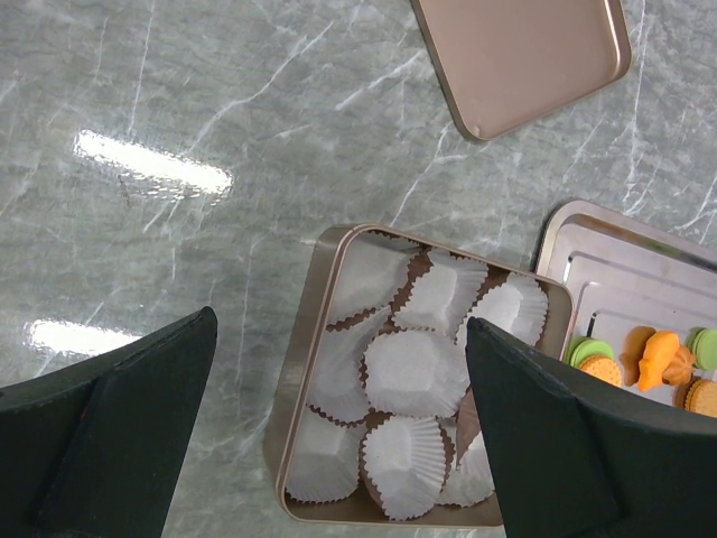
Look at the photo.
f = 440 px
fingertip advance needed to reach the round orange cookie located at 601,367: 10.2 cm
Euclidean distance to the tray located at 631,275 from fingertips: 37.6 cm
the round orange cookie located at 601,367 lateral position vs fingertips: right by 22.1 cm
